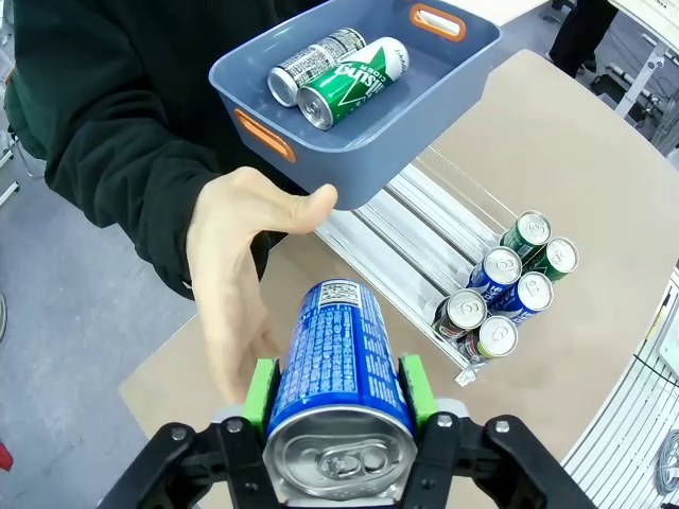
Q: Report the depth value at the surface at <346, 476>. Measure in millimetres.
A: 103 mm
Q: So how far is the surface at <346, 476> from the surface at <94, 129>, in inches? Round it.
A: 15 in
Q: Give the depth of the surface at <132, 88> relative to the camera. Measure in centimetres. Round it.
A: 37 cm
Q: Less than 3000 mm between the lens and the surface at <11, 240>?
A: yes
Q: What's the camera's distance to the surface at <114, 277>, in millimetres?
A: 1595 mm
